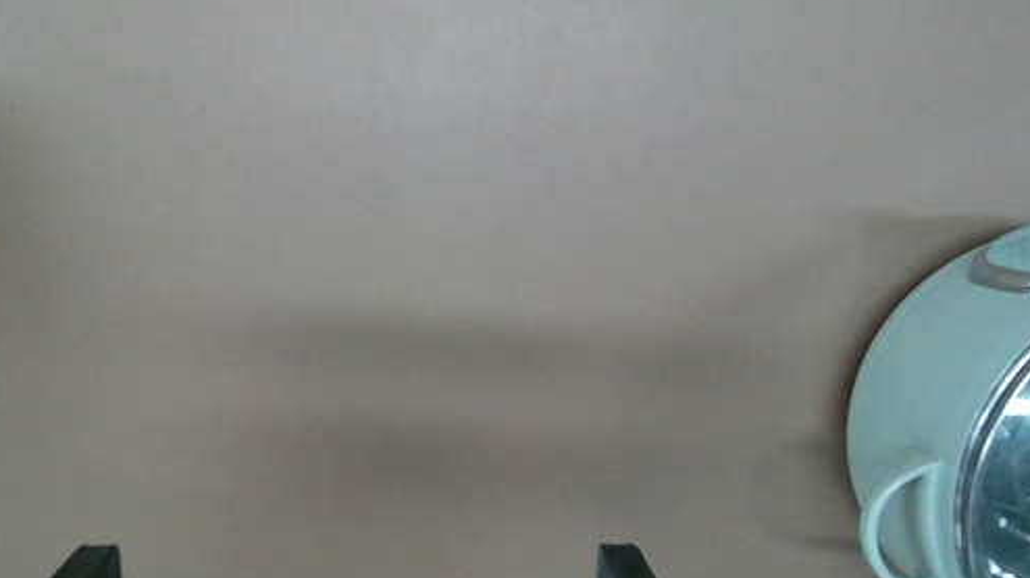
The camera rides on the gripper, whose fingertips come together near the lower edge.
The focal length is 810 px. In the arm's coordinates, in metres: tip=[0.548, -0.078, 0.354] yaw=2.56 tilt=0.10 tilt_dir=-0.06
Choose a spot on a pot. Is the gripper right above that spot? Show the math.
Pot: at (927, 437)
Spot straight below the gripper: (446, 278)
Error right in the picture ≈ 0.249 m
Error up in the picture ≈ -0.068 m
Picture right, in the arm's axes = (cos(yaw), sin(yaw)) = (cos(2.56), sin(2.56)) = (-0.836, 0.549)
Picture up, in the arm's axes = (-sin(yaw), cos(yaw)) = (-0.549, -0.836)
Move = error right × picture right + error up × picture up = 0.249 × (-0.836, 0.549) + (-0.068) × (-0.549, -0.836) = (-0.171, 0.194) m
Goal = tip + move = (0.548, -0.078) + (-0.171, 0.194) = (0.377, 0.116) m
Distance to move = √((-0.171)² + 0.194²) = 0.259 m
Lined up (within 0.02 m)? 0.259 ≥ 0.02, so no
